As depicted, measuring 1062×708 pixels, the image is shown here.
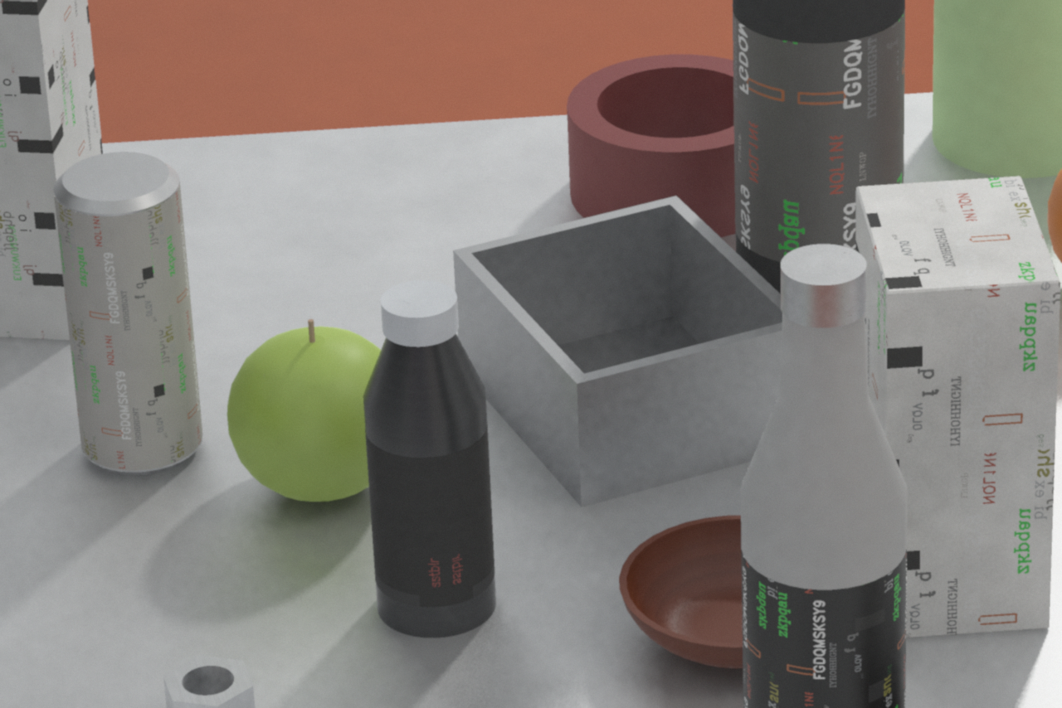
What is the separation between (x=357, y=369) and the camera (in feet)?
5.56

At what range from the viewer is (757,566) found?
4.780ft

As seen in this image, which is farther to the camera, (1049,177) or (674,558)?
(1049,177)

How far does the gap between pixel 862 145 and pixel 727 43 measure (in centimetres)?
177.4

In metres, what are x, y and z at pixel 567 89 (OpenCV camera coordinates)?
(0.031, -0.228, 3.481)

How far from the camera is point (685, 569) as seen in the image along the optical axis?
165.2 centimetres

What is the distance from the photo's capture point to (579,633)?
5.360 feet

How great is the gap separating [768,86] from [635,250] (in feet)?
0.34

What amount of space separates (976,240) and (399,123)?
189.0 centimetres

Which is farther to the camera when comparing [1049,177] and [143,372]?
[1049,177]

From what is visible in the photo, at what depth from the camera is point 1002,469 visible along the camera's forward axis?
62.39 inches

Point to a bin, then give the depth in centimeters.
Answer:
(615, 318), 183.7 centimeters

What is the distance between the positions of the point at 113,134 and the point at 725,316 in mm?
1712

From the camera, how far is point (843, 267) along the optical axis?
4.633 ft

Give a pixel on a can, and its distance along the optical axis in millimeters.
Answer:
[129,312], 1707 millimeters

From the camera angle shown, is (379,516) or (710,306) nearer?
(379,516)

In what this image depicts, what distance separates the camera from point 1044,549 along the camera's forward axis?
1605 millimetres

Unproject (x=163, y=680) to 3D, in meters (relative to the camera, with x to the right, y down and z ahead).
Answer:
(-0.144, 0.128, 1.590)

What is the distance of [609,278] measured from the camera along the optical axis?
1825 mm
